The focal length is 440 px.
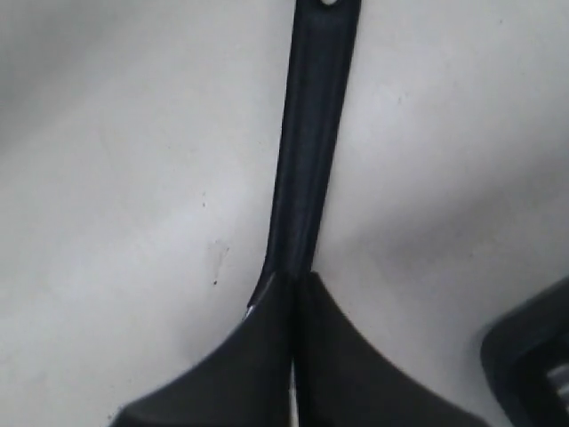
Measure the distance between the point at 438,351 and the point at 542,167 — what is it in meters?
0.081

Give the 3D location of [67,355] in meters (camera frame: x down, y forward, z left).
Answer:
(0.072, 0.199, 0.097)

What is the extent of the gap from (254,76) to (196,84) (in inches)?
0.98

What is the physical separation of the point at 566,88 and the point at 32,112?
219 mm

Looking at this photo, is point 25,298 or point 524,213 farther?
point 25,298

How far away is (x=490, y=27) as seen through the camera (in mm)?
166

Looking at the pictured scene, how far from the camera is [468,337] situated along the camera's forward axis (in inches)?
6.79

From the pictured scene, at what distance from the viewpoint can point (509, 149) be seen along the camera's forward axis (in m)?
0.167

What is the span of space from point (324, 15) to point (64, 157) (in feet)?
0.415

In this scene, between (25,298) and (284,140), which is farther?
(25,298)

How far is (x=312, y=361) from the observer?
0.075 meters

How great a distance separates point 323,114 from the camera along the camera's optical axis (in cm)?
16.9

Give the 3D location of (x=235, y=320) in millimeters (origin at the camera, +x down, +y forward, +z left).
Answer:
(53, 187, 21)

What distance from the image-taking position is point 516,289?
16.9cm

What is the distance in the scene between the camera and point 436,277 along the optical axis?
173 millimetres

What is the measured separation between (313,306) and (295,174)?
84 millimetres

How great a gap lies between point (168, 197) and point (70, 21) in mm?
88

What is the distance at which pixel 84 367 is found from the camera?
19.8 centimetres

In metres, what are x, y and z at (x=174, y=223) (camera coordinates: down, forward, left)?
(0.012, 0.189, 0.047)

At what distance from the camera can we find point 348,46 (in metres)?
0.168
